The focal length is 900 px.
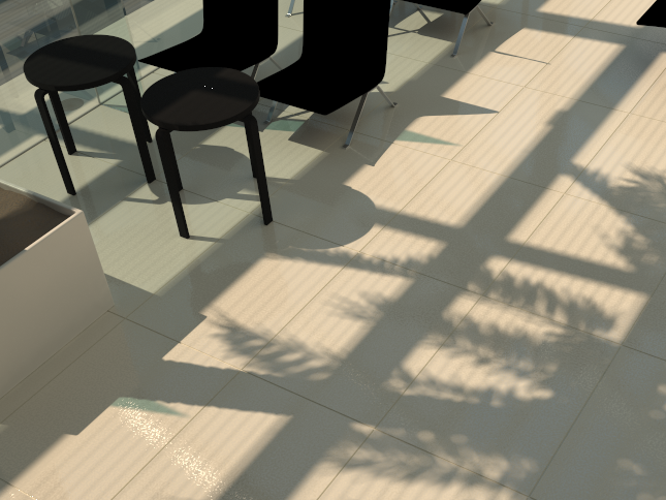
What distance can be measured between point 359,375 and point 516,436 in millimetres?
879

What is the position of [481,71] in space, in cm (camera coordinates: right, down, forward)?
(115, -135, 706)

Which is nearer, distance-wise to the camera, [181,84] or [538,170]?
[181,84]

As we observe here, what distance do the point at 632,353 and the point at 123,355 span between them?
2682 millimetres

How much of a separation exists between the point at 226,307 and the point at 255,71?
2.34 meters

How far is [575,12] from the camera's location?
7.77m

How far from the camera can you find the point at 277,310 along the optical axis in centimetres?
505

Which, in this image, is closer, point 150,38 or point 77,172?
point 77,172

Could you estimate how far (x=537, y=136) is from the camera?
627 cm

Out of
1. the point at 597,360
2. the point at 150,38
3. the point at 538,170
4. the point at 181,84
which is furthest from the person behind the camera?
the point at 150,38

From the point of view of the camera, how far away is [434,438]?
13.8 feet

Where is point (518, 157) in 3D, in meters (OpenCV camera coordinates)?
(1.25, -0.61, 6.09)

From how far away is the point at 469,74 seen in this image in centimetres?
704

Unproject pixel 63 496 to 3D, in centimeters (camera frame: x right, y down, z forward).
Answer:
(-124, 113, 413)

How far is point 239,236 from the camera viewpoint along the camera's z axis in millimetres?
5623

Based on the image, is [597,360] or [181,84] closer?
[597,360]

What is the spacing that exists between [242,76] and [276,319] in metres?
1.53

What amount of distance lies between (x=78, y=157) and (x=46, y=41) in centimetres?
80

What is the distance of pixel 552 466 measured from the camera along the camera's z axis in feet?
13.2

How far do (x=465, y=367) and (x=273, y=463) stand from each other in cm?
112

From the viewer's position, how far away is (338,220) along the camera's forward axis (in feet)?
18.6

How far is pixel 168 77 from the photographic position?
5618 mm

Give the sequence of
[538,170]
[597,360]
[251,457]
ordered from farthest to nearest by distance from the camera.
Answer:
[538,170], [597,360], [251,457]
